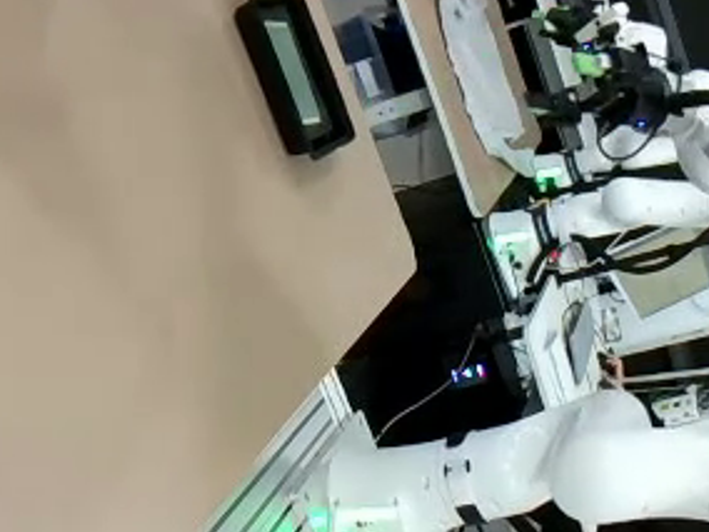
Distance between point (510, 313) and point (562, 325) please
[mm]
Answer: About 382 mm apart.
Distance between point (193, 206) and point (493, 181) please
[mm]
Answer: About 1562 mm apart.
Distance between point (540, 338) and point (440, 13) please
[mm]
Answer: About 846 mm apart.
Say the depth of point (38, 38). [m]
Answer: 0.619 m or so.
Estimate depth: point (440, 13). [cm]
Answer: 218.7 cm.
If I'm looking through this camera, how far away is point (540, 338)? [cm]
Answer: I'd estimate 220.6 cm.
